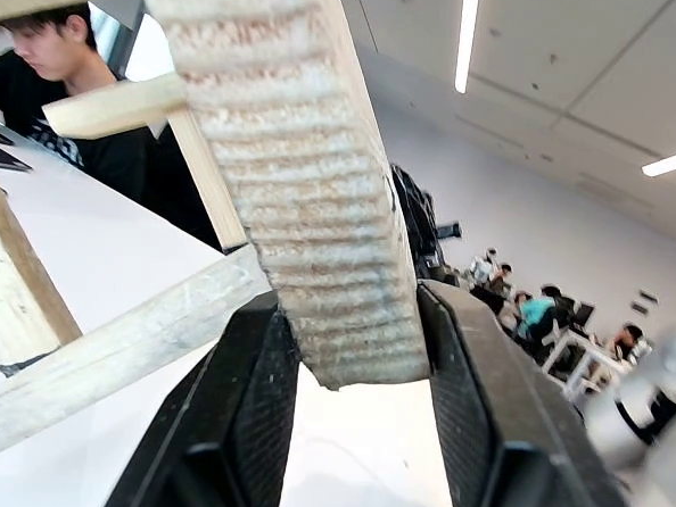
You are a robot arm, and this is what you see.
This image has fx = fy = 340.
- How much distance separates the camera from pixel (402, 282) in millimetres? A rough figure will do.
- About 71 mm.
- How much distance separates the camera from pixel (281, 354) in millimetres? A rough figure will do.
- About 74 mm.
- How much distance separates the camera from pixel (304, 327) in millimetres? A rough figure will do.
- About 75 mm.
- How much distance separates the camera from pixel (278, 181) in millimetres? A rough figure will do.
- About 67 mm.
- How much distance separates the camera from pixel (275, 481) in millimetres? A rough figure will do.
- About 69 mm.
- How much distance separates the camera from pixel (340, 92) in millimetres? A rough figure will do.
- About 63 mm.
- Quick one: depth of pixel (189, 59) in millimetres? A rough figure will do.
- Looks like 63 mm.
